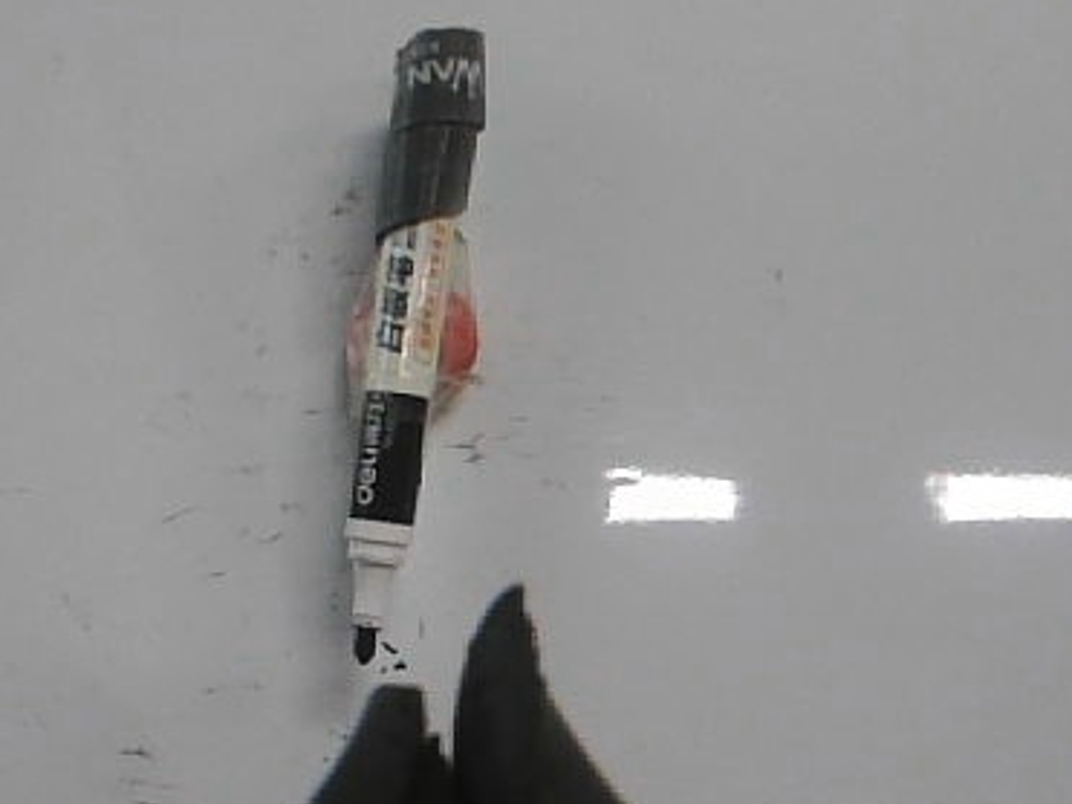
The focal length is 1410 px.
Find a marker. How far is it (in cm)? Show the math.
Location: (440, 111)
Edge pixels: (375, 651), (447, 30)
Span in the image = √((447 − 375)² + (651 − 30)²) = 625 px
Real span ≈ 13.9 cm
Depth = focal length × real span ÷ span in the image = 1410 × 13.9 ÷ 625 = 31.4 cm
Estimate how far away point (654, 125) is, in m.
0.336
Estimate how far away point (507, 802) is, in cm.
10.2
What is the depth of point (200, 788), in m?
0.324
